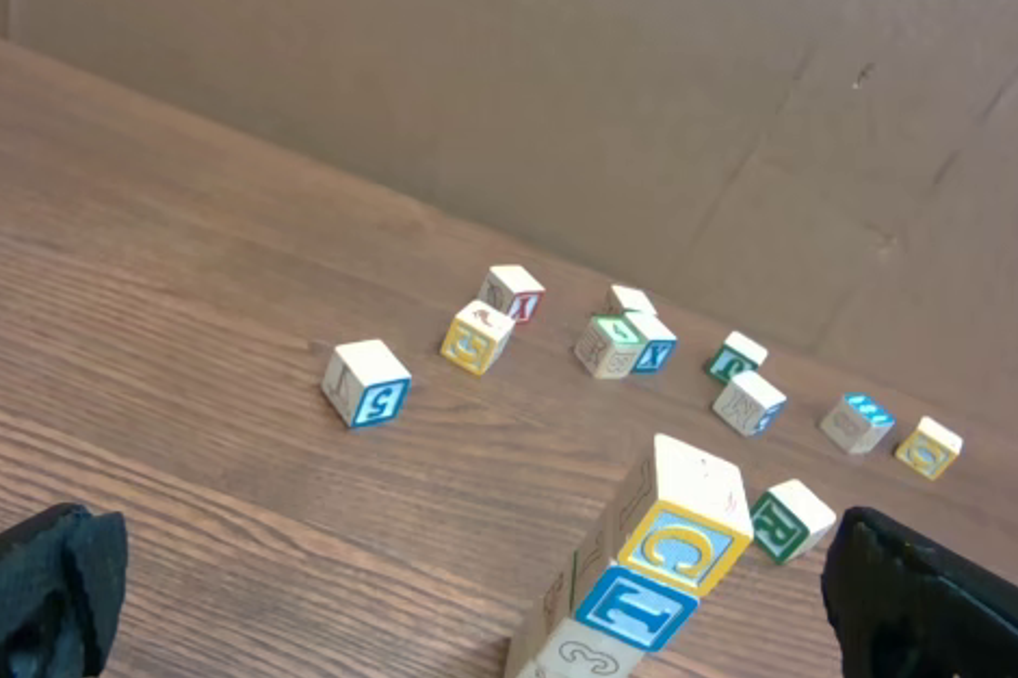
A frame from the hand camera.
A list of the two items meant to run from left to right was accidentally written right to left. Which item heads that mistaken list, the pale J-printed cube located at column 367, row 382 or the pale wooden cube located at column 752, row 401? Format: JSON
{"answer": "the pale wooden cube"}
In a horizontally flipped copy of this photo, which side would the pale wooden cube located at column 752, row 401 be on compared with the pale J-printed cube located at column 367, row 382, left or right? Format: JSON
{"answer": "left"}
